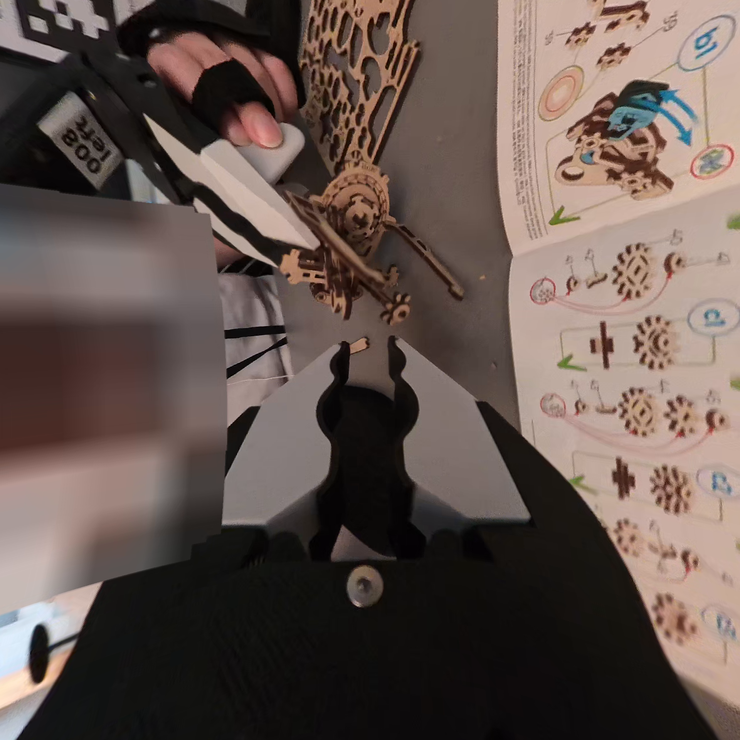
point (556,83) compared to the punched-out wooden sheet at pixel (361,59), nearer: Point (556,83).
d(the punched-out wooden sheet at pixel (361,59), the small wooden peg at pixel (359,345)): 7.4 inches.
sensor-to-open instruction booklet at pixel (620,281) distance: 4.0 inches.
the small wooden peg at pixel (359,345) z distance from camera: 9.8 inches.
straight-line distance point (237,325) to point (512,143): 14.3 inches.
